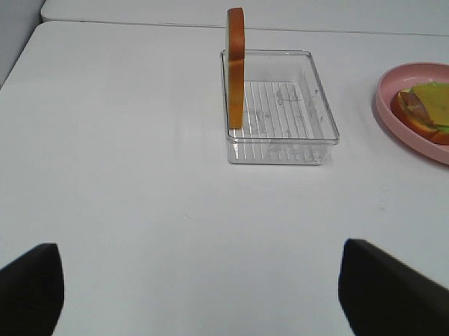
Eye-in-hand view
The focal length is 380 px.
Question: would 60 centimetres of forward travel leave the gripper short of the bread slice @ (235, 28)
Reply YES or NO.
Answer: NO

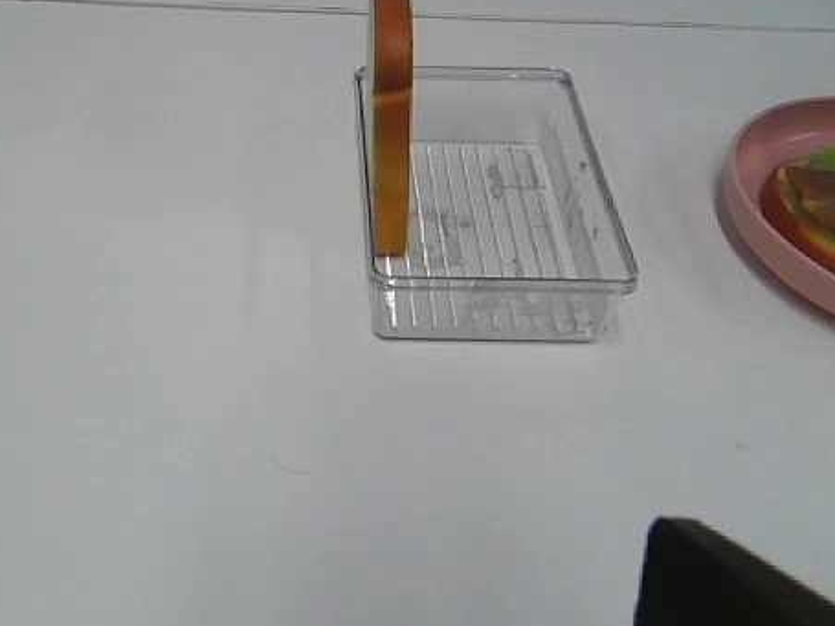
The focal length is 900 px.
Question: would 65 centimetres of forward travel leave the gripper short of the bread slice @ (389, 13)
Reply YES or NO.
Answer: NO

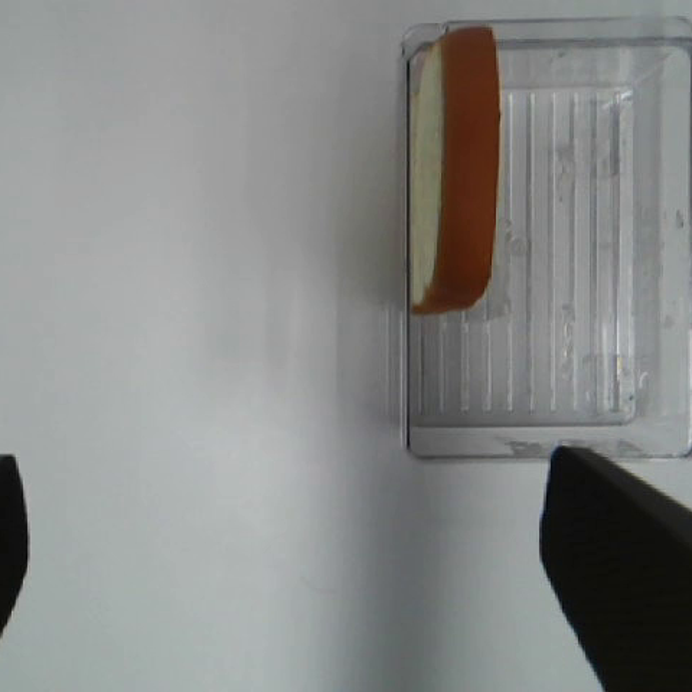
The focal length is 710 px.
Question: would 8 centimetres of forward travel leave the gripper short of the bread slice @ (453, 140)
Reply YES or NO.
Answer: YES

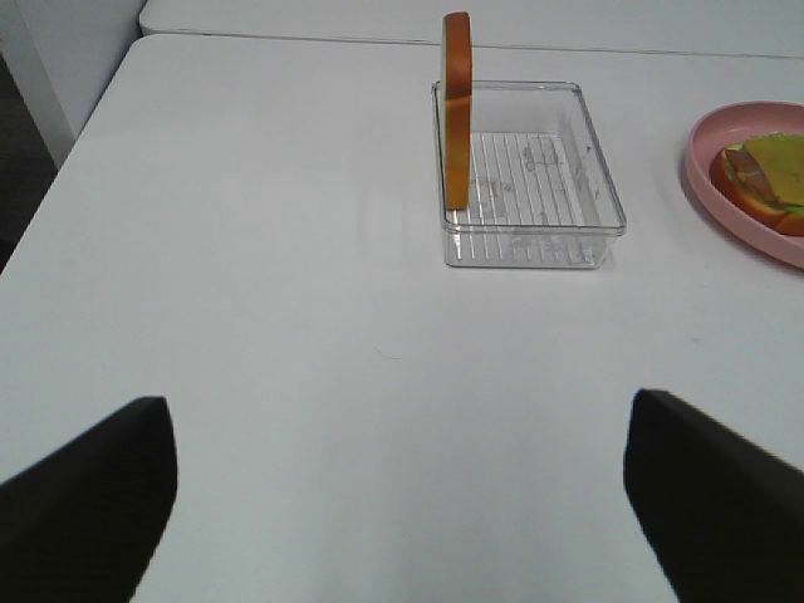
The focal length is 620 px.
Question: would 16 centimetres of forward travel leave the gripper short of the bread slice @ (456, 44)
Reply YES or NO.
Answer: YES

